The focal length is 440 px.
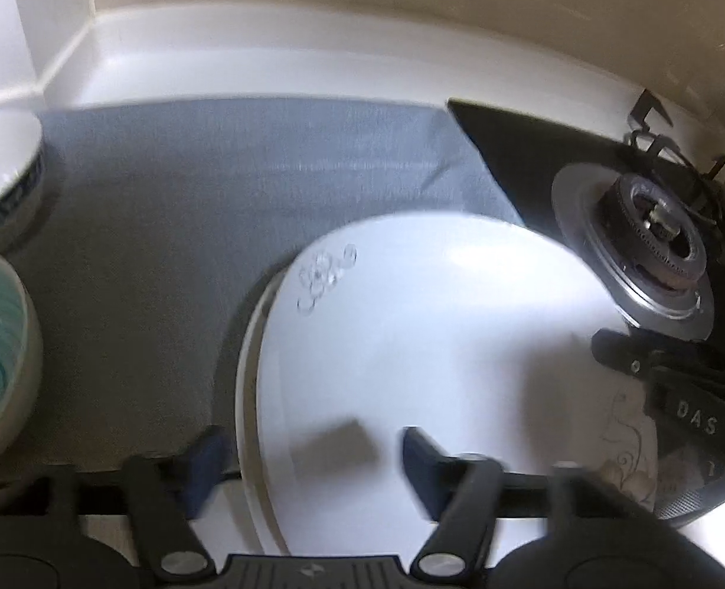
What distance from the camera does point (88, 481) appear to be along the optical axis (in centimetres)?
7.5

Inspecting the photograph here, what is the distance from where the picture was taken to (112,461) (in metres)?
0.158

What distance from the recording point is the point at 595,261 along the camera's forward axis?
286mm

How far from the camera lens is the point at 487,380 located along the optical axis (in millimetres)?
211

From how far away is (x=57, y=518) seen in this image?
0.190ft

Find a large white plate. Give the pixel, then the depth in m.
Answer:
(434, 349), 0.212 m

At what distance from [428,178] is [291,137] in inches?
3.72

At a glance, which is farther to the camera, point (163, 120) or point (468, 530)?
point (163, 120)

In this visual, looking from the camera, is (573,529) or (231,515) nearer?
(573,529)

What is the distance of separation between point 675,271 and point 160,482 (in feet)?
1.159

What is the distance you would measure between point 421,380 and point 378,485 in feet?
0.180

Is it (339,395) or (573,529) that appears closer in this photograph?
(573,529)

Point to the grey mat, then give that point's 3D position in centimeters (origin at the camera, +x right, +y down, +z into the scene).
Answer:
(186,184), at (-10.6, -6.9, 24.9)

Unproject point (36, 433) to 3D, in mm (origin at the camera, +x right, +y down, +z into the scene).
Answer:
(-150, 62, 156)

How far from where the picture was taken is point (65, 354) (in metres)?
0.181

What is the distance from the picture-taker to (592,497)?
0.259ft

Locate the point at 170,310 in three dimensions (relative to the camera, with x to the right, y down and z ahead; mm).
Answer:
(-93, 7, 202)

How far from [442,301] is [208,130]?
0.635 ft

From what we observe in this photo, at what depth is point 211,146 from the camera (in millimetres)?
269
